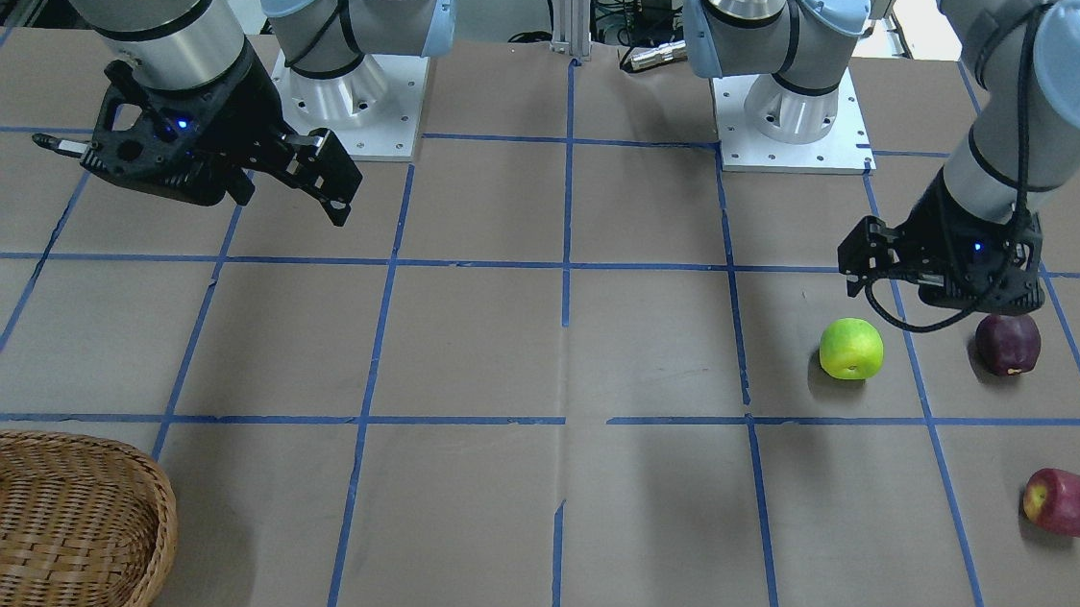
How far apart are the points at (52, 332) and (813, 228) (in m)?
1.065
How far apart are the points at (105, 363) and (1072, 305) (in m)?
1.330
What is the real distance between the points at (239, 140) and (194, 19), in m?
0.092
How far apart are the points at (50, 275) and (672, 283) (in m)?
0.859
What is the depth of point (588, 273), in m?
0.958
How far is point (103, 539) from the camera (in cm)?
73.8
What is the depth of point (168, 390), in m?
0.843
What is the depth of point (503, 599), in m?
0.743
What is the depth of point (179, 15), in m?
0.390
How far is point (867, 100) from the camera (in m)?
1.164
